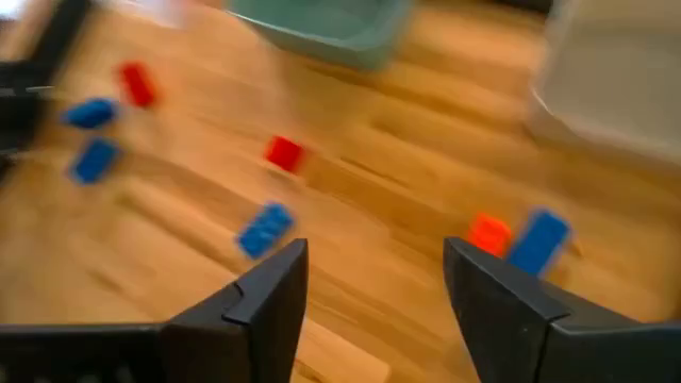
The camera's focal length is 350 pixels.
Prompt: Which way should the blue brick near [100, 153] slide to get closer to the centre of the photo, left or right?
Response: right

Prompt: To avoid crossing, the arm entering from the image's right edge should take which object, the blue block near [547, 230] or the blue brick near [100, 153]?
Response: the blue block

Prompt: To pan the camera from the red cube near [284, 150] toward the orange block near [491, 232], which way should it not turn, right or left?
Response: left

Prompt: Which would a lidar pulse from the camera bounce back from later: the blue block near [547, 230] or the blue brick near [100, 153]?
Response: the blue brick

Prompt: If a pointer moved straight across the picture from right to left, would it pass the blue block near [547, 230] before the red cube near [284, 150]?
Response: yes

Prompt: Would the orange block near [491, 232] appear on the left or right if this photo were shown mirrored?
Response: left

